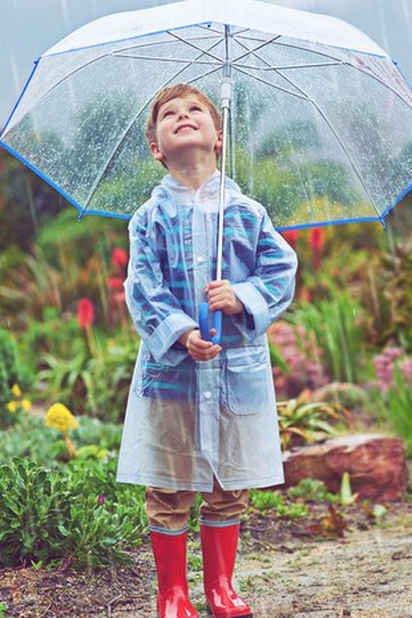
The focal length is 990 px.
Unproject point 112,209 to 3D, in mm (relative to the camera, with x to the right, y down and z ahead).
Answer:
(-385, -410, 4077)

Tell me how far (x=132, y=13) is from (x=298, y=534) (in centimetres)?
294

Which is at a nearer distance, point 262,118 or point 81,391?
point 262,118

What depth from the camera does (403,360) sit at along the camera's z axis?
7957 mm

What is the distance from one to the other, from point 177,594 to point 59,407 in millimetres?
2117

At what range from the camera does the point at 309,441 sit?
619 cm

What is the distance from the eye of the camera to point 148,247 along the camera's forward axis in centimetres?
352

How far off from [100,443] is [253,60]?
371cm

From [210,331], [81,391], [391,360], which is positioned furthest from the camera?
[81,391]

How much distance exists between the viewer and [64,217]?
16.1 meters

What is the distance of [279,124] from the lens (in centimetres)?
410

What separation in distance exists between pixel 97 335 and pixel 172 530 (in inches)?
283

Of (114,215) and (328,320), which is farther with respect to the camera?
(328,320)

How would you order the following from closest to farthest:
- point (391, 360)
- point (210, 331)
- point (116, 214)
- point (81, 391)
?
point (210, 331)
point (116, 214)
point (391, 360)
point (81, 391)

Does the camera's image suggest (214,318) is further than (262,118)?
No

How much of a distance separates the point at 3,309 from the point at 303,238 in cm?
435

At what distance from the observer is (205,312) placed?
3320 millimetres

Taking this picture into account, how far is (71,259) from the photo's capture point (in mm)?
13875

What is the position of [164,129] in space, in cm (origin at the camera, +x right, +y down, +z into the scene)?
(-15, -64, 354)

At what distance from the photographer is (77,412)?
353 inches

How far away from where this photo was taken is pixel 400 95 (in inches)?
154

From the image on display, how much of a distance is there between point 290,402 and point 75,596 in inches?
113

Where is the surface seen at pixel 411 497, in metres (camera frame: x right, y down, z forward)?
(1.24, 1.14, 6.01)
